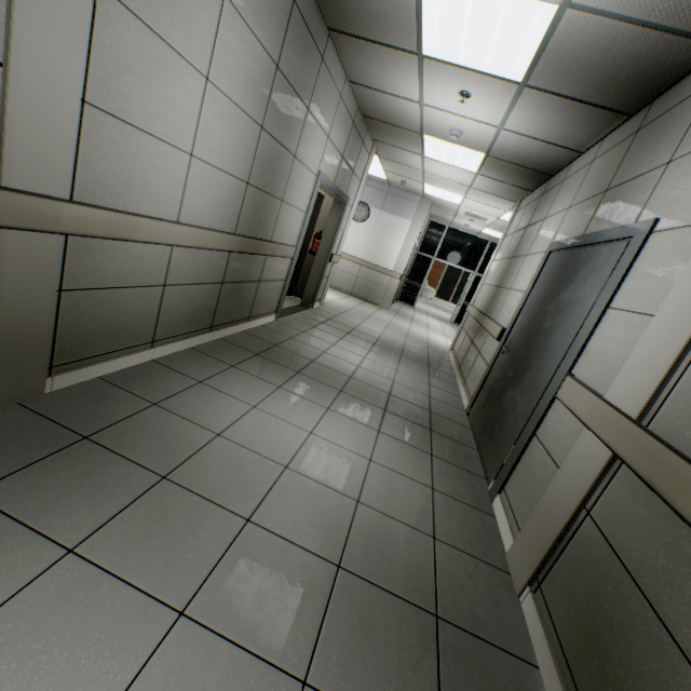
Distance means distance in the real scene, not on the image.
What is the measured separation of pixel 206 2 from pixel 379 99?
120 inches

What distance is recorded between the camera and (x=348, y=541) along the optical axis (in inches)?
72.4

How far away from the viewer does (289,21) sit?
2.88 m

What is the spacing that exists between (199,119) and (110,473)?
2307 millimetres

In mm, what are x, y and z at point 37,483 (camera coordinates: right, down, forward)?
(-1373, 613, 1539)

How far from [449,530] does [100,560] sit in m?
1.86

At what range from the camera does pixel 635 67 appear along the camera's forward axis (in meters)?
2.51

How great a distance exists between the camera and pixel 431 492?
8.23 feet

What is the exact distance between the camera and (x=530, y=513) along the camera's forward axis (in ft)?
7.02

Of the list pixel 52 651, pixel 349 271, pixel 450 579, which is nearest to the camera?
pixel 52 651

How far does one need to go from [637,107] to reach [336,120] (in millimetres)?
3199

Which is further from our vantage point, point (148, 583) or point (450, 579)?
point (450, 579)

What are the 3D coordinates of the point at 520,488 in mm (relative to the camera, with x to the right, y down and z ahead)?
(1203, 981, 2369)

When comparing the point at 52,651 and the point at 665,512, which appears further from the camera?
the point at 665,512

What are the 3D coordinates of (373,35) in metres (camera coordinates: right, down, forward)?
(0.26, -2.94, 3.27)

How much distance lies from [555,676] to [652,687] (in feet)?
1.54

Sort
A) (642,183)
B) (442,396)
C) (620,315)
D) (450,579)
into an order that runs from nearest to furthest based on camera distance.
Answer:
(450,579) → (620,315) → (642,183) → (442,396)

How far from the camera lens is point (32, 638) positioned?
1.07 metres

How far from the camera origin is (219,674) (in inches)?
45.0

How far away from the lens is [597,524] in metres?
1.59

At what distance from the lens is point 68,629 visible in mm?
1115

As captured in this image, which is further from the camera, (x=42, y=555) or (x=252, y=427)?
(x=252, y=427)

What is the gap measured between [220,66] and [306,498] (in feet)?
9.56
